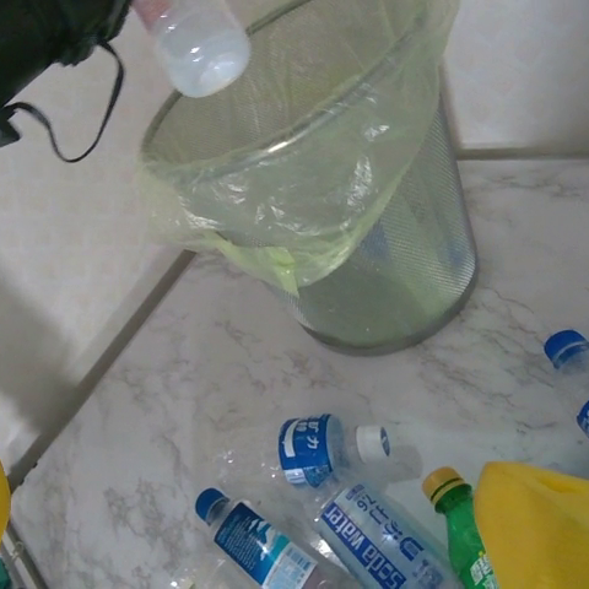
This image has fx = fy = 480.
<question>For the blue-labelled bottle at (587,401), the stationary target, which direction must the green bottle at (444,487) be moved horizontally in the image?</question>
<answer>right</answer>
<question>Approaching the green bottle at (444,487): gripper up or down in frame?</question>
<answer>down</answer>
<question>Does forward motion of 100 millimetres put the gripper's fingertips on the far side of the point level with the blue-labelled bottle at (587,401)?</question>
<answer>no</answer>
